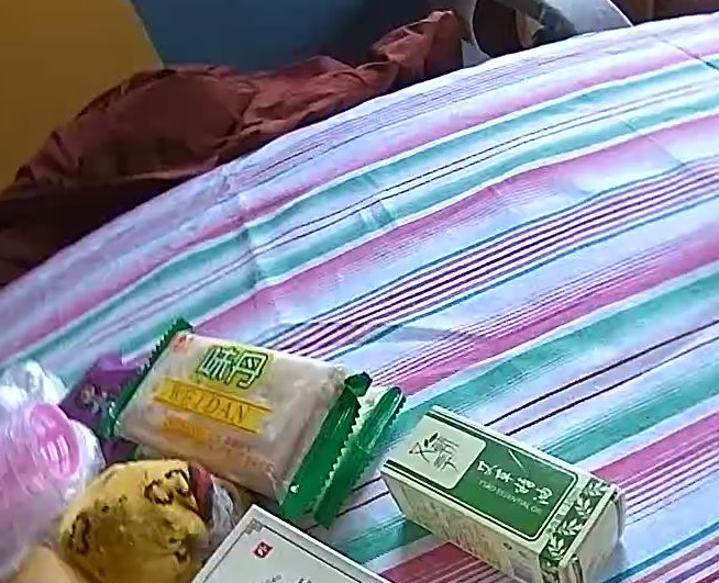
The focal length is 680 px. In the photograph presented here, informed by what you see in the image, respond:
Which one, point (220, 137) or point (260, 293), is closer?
point (260, 293)

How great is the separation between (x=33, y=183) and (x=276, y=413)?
1.505 feet

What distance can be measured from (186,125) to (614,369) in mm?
440

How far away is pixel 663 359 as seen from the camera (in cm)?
24.1

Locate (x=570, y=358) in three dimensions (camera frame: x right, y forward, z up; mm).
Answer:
(82, 255, -24)

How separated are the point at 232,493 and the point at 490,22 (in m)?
1.183

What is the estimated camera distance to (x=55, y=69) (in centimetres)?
86.5

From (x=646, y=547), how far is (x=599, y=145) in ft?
0.799

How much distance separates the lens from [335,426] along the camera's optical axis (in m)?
0.226

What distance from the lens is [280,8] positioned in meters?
0.900

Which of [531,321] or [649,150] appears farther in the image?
[649,150]

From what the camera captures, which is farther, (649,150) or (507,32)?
(507,32)

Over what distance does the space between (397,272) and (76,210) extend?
341 millimetres

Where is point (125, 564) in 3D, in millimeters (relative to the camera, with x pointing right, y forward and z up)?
(-73, 185, -80)

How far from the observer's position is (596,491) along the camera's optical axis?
0.175 m

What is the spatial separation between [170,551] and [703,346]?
20.7cm

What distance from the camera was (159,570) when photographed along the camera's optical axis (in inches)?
7.34

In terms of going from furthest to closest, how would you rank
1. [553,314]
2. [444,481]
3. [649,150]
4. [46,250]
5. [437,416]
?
[46,250] > [649,150] > [553,314] > [437,416] > [444,481]

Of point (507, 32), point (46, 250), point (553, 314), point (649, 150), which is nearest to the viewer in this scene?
point (553, 314)

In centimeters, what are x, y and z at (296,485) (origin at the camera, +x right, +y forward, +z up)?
(-2.1, 21.3, -6.3)

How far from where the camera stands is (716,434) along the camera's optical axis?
0.684ft

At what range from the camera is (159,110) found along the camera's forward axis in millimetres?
563

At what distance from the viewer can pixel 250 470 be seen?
0.221 meters
